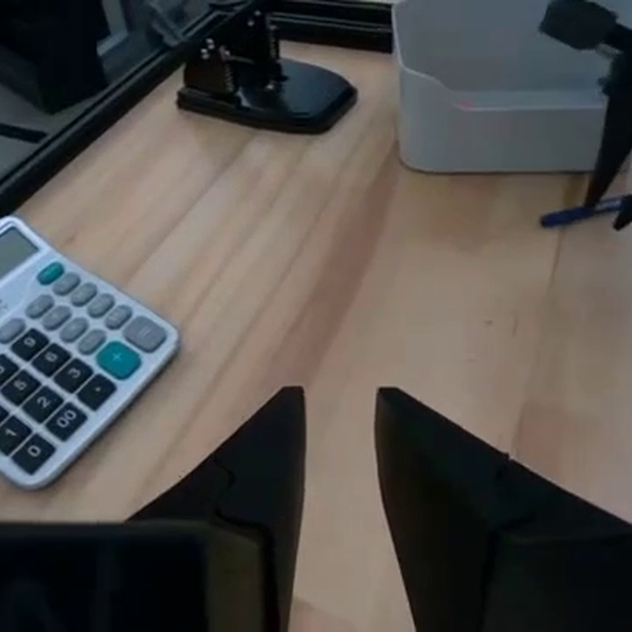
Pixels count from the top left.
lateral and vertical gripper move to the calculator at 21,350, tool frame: Left by 16.5 cm and down by 6.8 cm
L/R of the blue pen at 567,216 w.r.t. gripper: Right
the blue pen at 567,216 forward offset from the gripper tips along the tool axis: 30.2 cm
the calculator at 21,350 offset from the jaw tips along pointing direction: 19.5 cm
